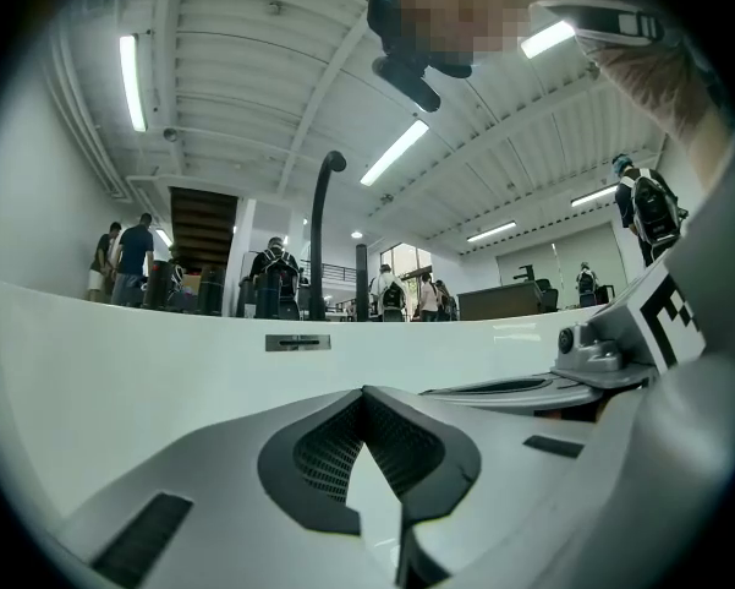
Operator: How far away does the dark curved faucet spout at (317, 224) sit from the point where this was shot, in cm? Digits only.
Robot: 37.8
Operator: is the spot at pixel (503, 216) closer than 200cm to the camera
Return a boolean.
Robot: False
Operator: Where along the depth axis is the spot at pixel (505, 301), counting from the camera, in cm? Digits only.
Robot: 88.6
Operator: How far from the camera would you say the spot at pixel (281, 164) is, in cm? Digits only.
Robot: 224.5
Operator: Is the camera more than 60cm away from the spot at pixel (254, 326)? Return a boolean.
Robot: False
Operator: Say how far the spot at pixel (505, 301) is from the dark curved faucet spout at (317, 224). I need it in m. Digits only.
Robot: 1.034
